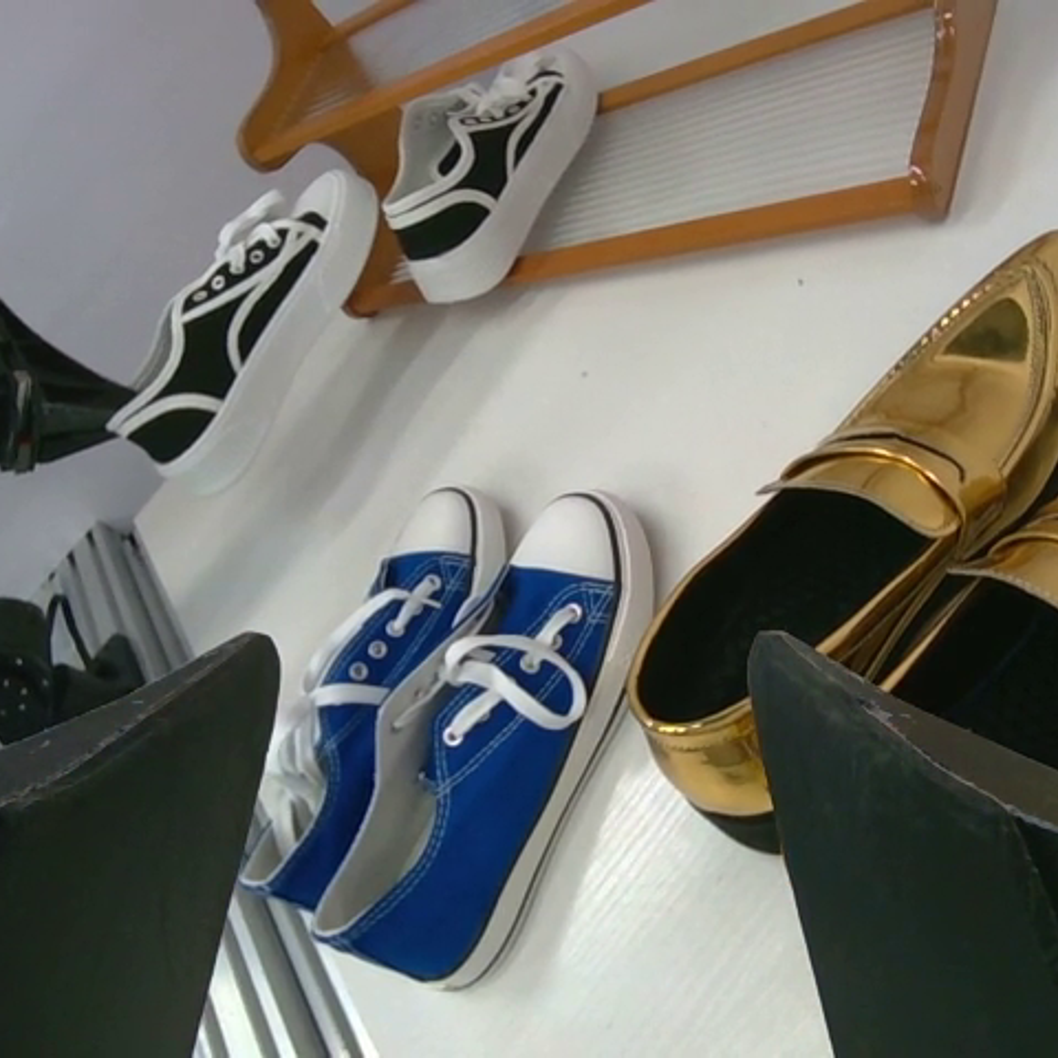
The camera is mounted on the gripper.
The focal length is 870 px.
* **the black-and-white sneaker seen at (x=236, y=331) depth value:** 55.2 cm.
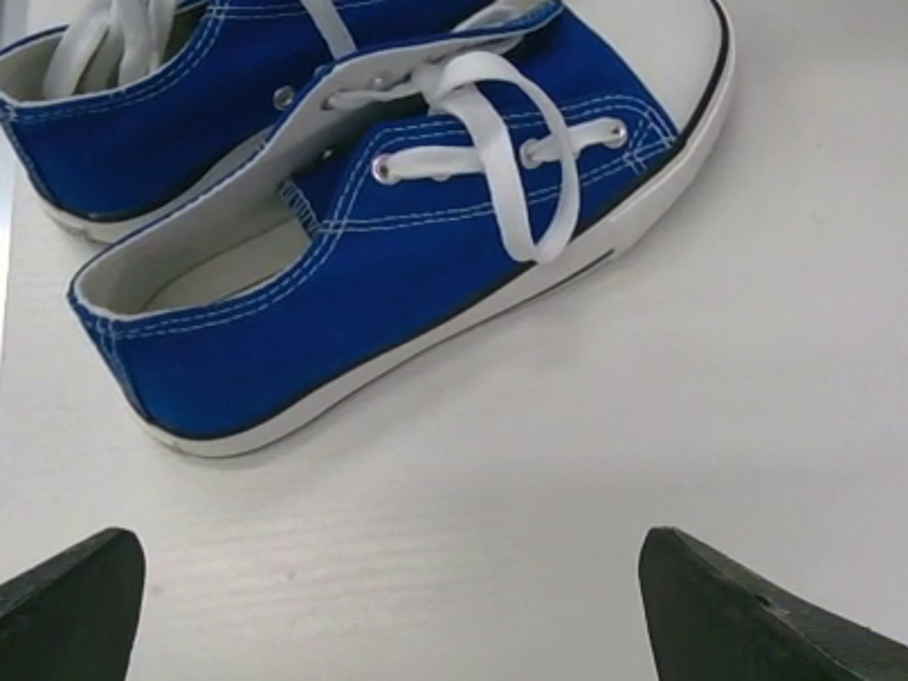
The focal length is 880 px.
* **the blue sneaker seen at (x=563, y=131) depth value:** 27.4 cm.
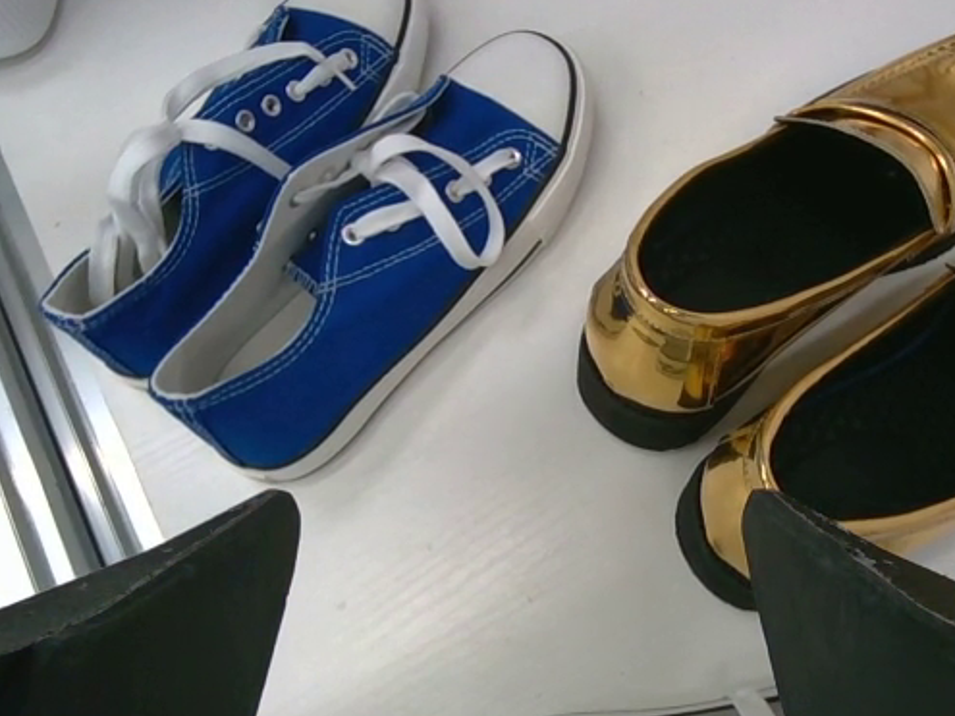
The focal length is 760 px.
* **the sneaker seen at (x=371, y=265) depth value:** 31.6 cm.
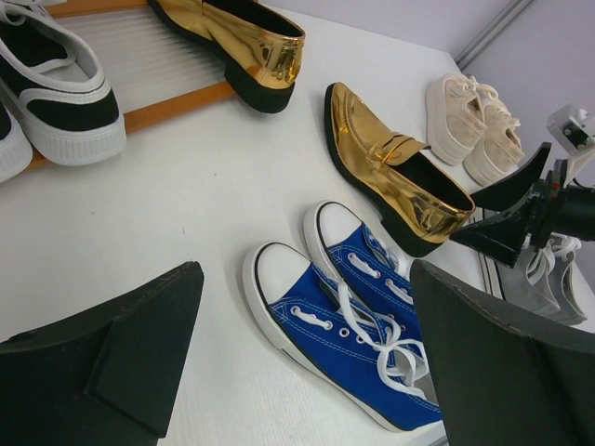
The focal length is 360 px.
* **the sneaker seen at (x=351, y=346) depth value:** 34.3 cm.
